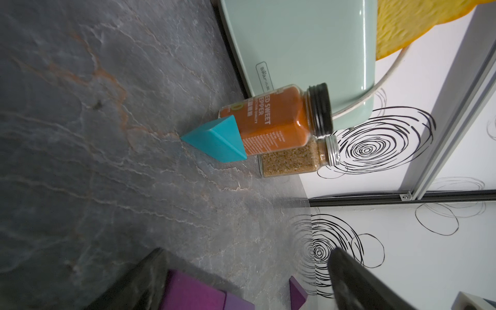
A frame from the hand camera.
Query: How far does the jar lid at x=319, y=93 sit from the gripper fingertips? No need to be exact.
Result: 5 inches
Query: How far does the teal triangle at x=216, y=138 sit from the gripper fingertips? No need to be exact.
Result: 3 inches
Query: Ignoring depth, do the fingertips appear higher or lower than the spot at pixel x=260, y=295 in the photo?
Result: higher
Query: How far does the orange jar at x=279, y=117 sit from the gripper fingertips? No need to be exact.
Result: 4 inches
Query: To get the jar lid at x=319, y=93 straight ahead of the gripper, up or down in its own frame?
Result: up
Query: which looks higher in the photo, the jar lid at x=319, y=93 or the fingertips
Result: the jar lid at x=319, y=93
